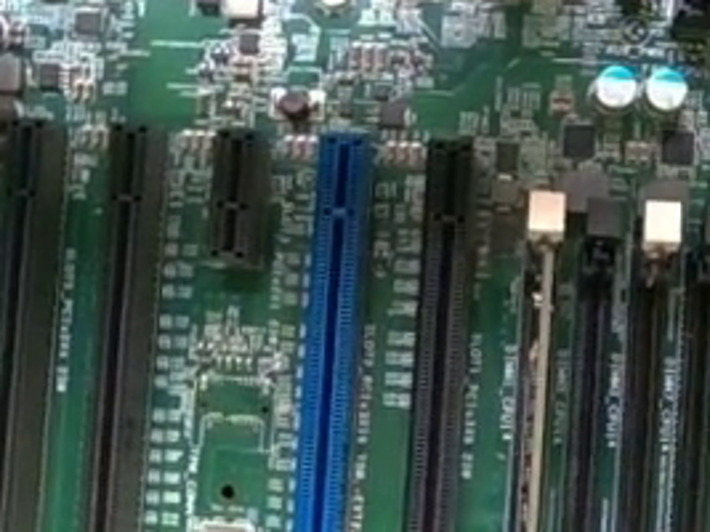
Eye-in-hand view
Measure pixel (631, 73) to pixel (541, 349), straight line.
[1] 2.1 in
[2] 3.2 in
[1] 2.1 in
I'd like to know the distance between pixel (352, 421) and pixel (687, 267).
[1] 4.2 in
[2] 1.2 in
[3] 2.8 in
[4] 1.8 in
[3] 2.8 in
How far back from the lens is pixel (687, 267)?
[1] 7.6 in
[2] 4.0 in
[3] 14.6 in
[1] 7.6 in
